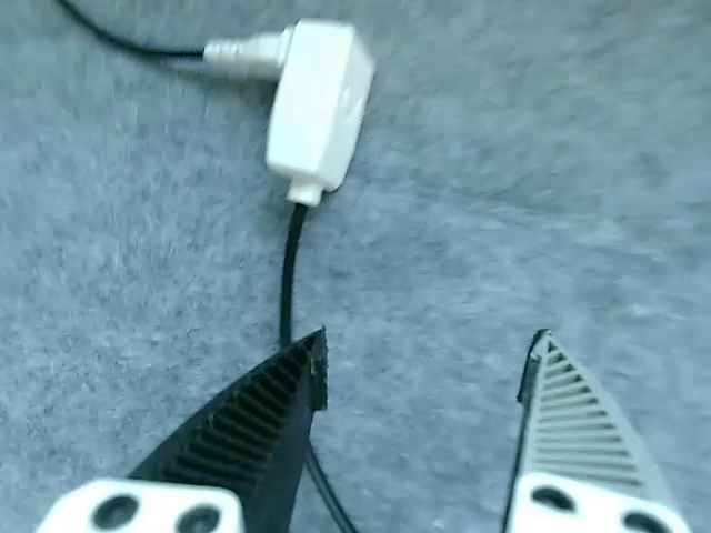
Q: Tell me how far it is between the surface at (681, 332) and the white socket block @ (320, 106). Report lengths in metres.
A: Looks like 0.131 m.
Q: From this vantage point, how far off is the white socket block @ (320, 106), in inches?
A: I'd say 6.3 in.
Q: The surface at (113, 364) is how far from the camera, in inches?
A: 7.8 in from the camera.
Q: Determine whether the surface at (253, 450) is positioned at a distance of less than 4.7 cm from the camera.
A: no
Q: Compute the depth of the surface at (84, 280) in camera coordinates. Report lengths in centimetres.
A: 20.4 cm, roughly.
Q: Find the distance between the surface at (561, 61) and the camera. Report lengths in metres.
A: 0.169 m.
